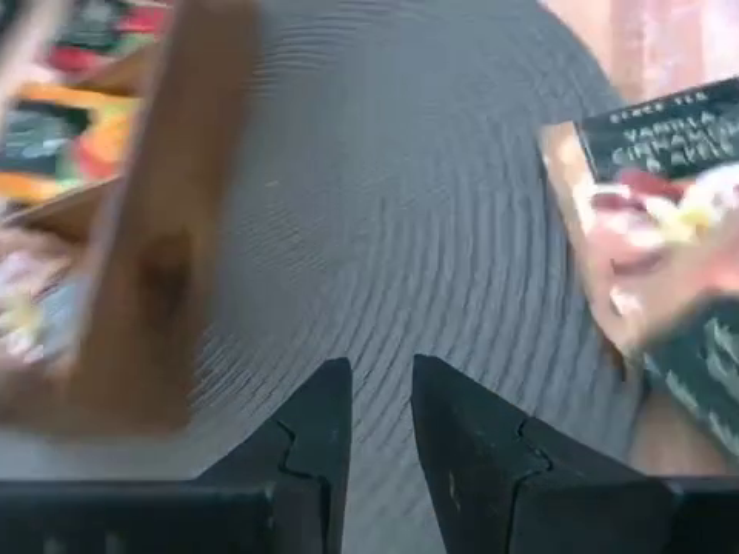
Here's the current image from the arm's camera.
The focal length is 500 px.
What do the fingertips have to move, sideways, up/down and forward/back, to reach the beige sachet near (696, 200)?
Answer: 0.084 metres to the right, 0.032 metres up, 0.031 metres forward
